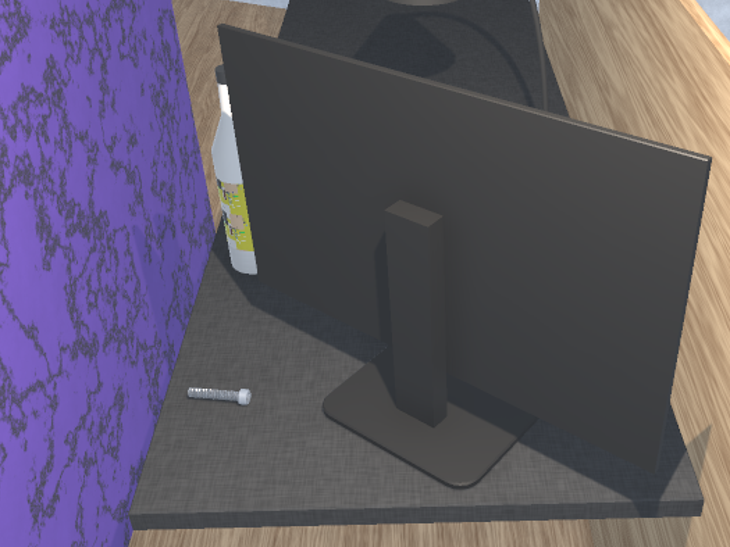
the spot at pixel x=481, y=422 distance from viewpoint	102 centimetres
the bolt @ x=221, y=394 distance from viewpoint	109 centimetres
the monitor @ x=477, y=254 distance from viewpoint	88 centimetres
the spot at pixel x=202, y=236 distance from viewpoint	278 centimetres
